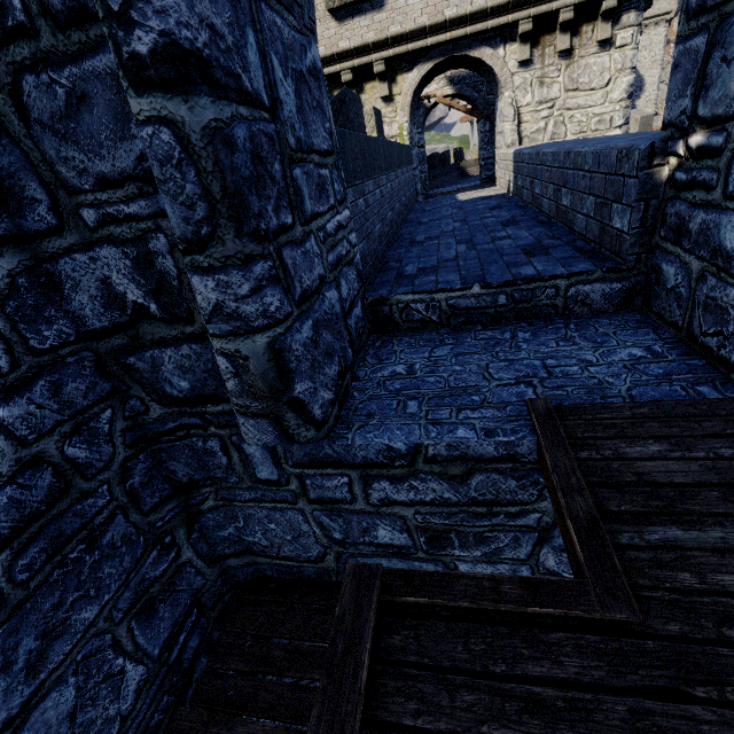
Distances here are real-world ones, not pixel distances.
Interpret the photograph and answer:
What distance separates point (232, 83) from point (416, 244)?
4835 millimetres

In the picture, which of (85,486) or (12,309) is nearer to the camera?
(12,309)

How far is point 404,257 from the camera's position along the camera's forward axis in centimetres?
561

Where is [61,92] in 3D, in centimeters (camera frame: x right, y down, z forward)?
(-157, -141, 189)

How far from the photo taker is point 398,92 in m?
11.3

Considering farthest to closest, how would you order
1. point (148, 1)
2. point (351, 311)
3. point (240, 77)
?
point (351, 311) > point (240, 77) > point (148, 1)

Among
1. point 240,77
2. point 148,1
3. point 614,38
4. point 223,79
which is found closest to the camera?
point 148,1

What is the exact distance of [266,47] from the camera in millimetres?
2211

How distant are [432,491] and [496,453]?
1.97 feet

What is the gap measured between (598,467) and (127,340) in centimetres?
315

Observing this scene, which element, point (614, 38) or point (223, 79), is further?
point (614, 38)

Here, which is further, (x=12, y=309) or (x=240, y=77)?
(x=12, y=309)

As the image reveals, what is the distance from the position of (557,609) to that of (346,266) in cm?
300

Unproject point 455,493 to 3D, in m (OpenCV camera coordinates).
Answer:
(0.68, 0.97, 2.79)

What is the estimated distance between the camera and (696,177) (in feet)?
8.90

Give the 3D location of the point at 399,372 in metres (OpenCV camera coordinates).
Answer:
(0.31, 0.05, 3.51)

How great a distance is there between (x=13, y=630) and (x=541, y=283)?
479cm

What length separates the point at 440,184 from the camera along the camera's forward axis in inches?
914

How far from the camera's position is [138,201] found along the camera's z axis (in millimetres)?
2104

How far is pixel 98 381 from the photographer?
263 centimetres

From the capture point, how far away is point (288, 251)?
2.30 m

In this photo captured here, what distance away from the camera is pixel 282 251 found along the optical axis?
7.29 feet

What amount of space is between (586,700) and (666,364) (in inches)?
99.5
